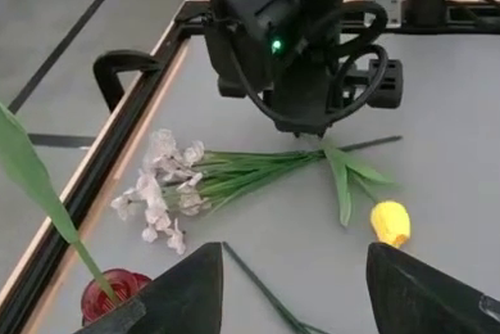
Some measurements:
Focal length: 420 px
1. Which side of the yellow tulip located at column 390, row 217 do I put my fingers on to slide it farther from the gripper, left or right, in the camera view?
left
2. First claim: the red vase located at column 126, row 281 is closer to the camera than the yellow tulip located at column 390, row 217. Second claim: the yellow tulip located at column 390, row 217 is closer to the camera than the red vase located at column 126, row 281. Which should be accepted, the second claim or the first claim?
the first claim
3. Listing them left to right as the camera sees them, which should I name first, the yellow tulip located at column 390, row 217 or the red vase located at column 126, row 281?
the red vase
4. If I add a logo on one half, which half makes it overlap the red vase located at column 126, row 281, right or left?
left
5. Cropping slivers off the image's lower edge, which object is lost sooner, the yellow tulip located at column 390, row 217 or the red vase located at column 126, row 281?
the red vase
6. To make the red vase located at column 126, row 281 as far from the camera as the yellow tulip located at column 390, row 217, which way would the red vase located at column 126, row 281 need to move, toward the camera or away from the camera?
away from the camera
